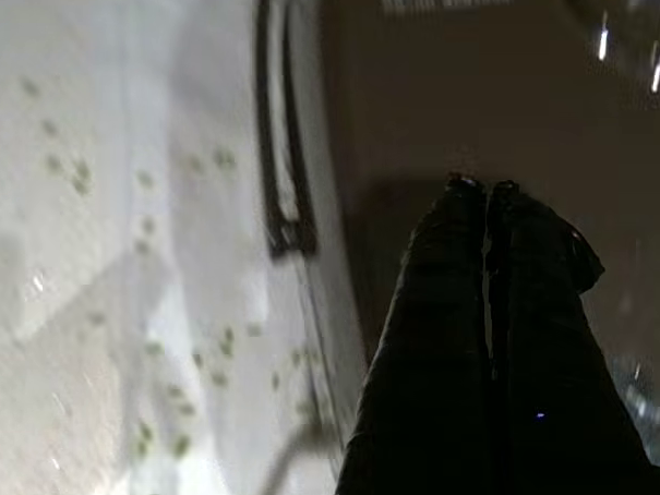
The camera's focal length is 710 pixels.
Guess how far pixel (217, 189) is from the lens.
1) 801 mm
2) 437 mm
2) 437 mm
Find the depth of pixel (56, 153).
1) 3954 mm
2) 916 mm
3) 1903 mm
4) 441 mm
4) 441 mm
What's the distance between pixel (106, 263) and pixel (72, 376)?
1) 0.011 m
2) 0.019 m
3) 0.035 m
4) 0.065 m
4) 0.065 m
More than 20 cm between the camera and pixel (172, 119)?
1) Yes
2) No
1) Yes
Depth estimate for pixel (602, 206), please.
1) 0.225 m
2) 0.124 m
1) 0.225 m
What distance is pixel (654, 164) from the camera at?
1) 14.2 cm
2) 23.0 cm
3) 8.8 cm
2) 23.0 cm
